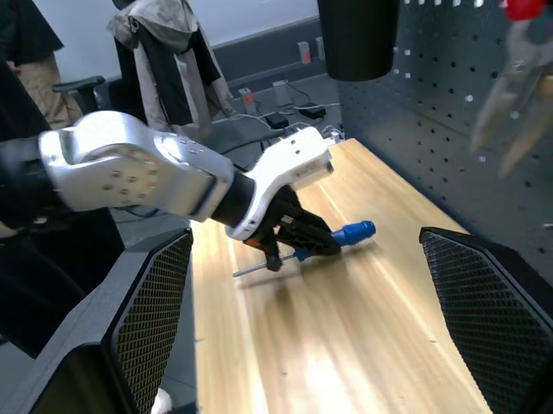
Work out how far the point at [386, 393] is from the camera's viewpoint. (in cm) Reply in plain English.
It's 24.6 cm away.

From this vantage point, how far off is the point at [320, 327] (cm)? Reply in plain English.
I'd estimate 30.3 cm.

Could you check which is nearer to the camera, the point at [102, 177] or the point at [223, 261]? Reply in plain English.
Looks like the point at [102, 177].

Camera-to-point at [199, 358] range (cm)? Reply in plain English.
Looks like 30.7 cm.

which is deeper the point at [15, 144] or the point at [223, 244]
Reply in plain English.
The more distant is the point at [223, 244].

